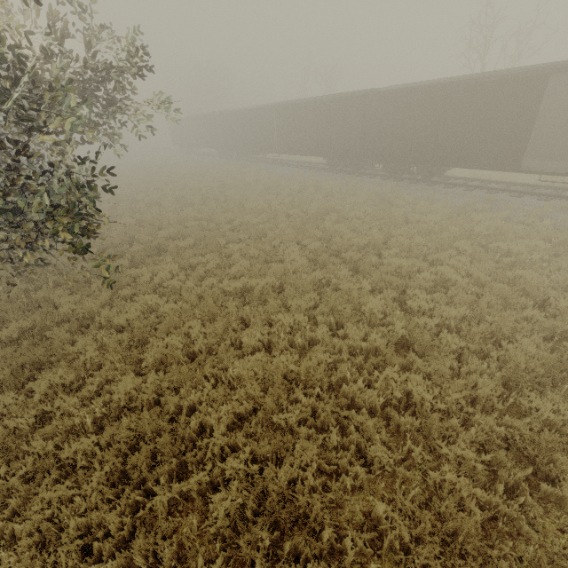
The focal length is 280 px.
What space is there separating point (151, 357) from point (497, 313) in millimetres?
8058

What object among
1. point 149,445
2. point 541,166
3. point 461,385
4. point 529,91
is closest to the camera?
point 149,445

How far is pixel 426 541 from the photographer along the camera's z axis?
128 inches

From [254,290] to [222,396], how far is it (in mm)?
3376

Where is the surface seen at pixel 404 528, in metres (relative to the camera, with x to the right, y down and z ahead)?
(1.41, 2.86, 3.32)

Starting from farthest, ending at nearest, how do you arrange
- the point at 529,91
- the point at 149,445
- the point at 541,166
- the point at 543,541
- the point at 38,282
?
1. the point at 541,166
2. the point at 529,91
3. the point at 38,282
4. the point at 149,445
5. the point at 543,541

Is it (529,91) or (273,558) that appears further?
(529,91)

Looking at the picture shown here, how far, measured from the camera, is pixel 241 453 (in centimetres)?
411

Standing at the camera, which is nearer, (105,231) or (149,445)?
(149,445)

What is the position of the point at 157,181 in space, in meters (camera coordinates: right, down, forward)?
(-11.19, -9.07, 25.12)

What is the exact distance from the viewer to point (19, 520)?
4.06 meters

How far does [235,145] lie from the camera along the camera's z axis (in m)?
30.5

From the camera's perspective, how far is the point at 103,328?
7.53 meters

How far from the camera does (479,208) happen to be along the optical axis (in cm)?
1262

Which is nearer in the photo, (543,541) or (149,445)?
(543,541)

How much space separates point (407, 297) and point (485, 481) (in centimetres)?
426

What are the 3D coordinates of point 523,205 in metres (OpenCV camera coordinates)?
(10.51, -3.45, 12.48)

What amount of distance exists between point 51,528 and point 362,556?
3.99 metres

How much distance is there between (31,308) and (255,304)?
22.1 feet

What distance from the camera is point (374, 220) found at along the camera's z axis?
13656 mm

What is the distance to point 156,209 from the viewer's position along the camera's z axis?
665 inches

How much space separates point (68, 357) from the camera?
6543mm
